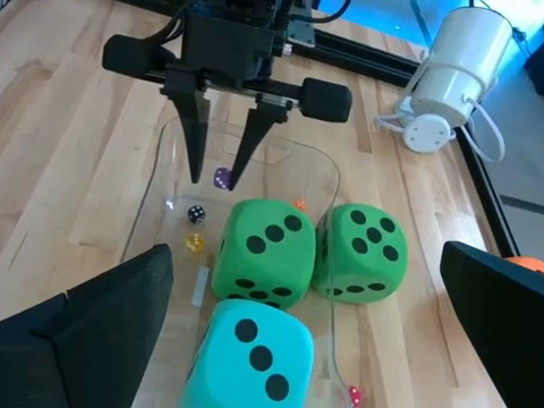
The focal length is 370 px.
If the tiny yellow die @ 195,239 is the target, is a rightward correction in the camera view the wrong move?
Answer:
yes
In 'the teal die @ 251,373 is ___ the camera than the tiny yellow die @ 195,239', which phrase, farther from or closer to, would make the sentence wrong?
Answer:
farther from
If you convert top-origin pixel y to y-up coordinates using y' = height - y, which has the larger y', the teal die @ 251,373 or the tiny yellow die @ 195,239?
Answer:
the tiny yellow die
